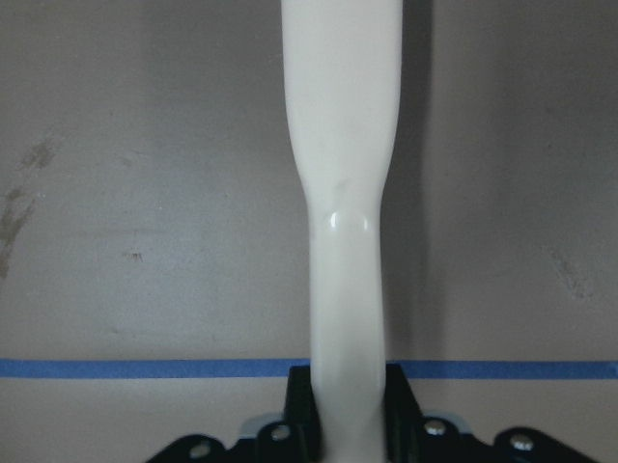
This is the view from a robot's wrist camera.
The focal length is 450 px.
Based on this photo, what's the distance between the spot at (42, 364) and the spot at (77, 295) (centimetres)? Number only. 4.3
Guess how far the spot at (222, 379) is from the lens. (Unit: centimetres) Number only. 23.0
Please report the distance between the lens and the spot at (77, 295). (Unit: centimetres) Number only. 22.2
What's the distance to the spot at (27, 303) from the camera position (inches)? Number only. 8.8
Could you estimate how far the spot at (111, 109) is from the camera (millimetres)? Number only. 206
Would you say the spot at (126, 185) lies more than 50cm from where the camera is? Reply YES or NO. NO
